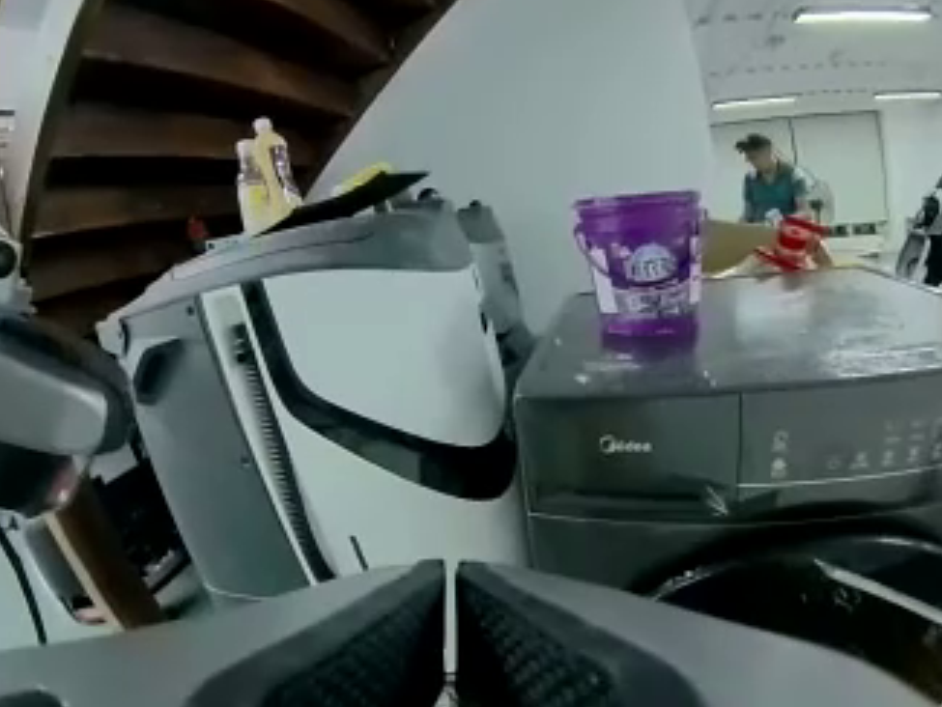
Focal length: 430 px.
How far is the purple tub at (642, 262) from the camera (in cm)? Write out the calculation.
Real size ≈ 14.4 cm
Opposite edges: (588, 271), (698, 265)
Size in the image = sqrt((698 - 588)^2 + (271 - 265)^2) = 110 px
Depth = focal length * real size / size in the image = 430 * 14.4 / 110 = 56.3 cm
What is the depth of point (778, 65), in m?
3.818
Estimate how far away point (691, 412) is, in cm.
36.7
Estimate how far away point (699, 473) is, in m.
0.374
